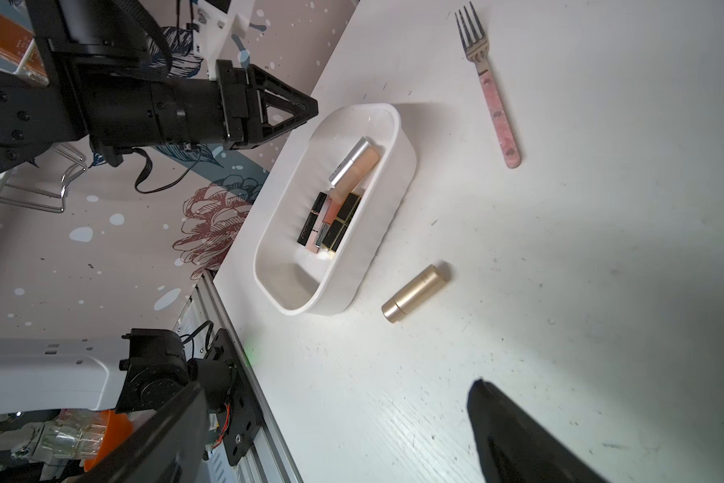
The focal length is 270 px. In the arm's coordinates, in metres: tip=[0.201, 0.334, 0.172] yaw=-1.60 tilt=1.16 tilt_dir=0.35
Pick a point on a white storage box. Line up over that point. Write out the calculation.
White storage box: pixel (307, 282)
Going straight down, the gripper lands at: (482, 410)
Gap right in the picture ≈ -0.193 m
Gap up in the picture ≈ 0.147 m
Picture right, in the arm's axes = (cos(yaw), sin(yaw)) = (cos(-1.60), sin(-1.60)) = (-0.029, -1.000)
Picture up, in the arm's axes = (-sin(yaw), cos(yaw)) = (1.000, -0.029)
Move = gap right * picture right + gap up * picture up = -0.193 * (-0.029, -1.000) + 0.147 * (1.000, -0.029) = (0.153, 0.189) m
Target = tip + move = (0.201, 0.334) + (0.153, 0.189) = (0.354, 0.523) m
Distance to move = sqrt(0.153^2 + 0.189^2) = 0.243 m
Lined up before the move (within 0.02 m)? 0.243 >= 0.02, so no
